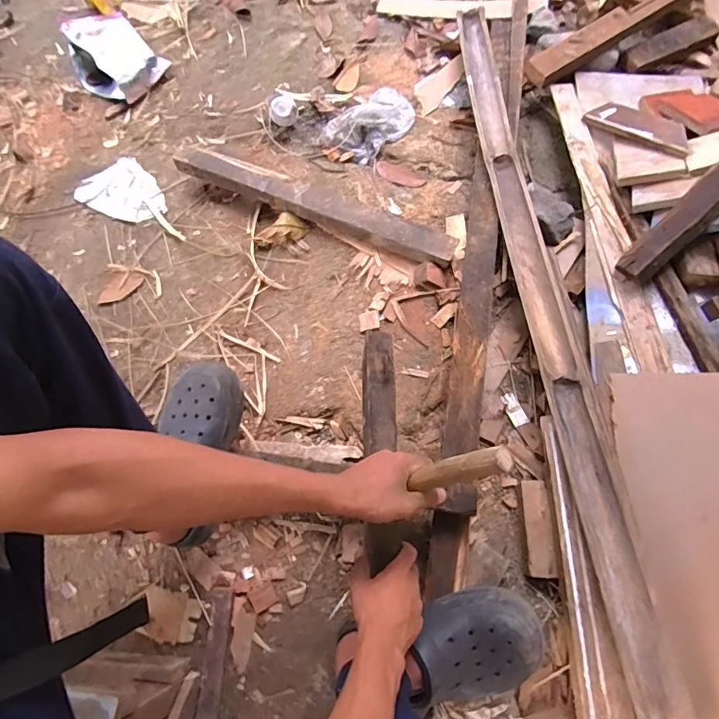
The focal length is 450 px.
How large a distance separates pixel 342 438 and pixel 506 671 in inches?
16.44

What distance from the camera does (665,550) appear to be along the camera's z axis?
63.0 cm

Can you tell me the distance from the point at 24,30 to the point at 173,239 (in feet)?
3.093

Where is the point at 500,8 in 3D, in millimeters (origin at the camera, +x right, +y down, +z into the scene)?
(376, -938, 1199)

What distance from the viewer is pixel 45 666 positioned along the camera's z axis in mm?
333

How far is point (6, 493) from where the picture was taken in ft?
0.933

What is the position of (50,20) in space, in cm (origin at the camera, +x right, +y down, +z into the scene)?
(-88.6, -97.2, 128.5)

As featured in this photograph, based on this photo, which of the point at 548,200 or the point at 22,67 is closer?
the point at 548,200

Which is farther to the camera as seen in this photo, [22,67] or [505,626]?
[22,67]

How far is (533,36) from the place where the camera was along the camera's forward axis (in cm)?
114.2

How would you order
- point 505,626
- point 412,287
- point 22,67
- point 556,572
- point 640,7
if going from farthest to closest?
point 22,67, point 640,7, point 412,287, point 556,572, point 505,626

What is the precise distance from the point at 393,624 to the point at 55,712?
0.993ft

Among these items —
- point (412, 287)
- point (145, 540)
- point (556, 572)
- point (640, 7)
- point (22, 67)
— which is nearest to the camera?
point (556, 572)

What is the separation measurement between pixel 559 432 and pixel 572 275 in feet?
1.182

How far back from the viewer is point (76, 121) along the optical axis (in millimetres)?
1147

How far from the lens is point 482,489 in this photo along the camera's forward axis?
2.562 feet

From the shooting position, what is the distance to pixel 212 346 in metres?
0.885

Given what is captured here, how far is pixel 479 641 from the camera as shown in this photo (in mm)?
552

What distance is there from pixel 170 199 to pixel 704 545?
1.190m

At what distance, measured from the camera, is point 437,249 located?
909mm

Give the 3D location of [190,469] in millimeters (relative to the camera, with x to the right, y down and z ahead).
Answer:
(-138, 90, 364)

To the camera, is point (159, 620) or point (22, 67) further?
point (22, 67)

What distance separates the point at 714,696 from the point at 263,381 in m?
0.781
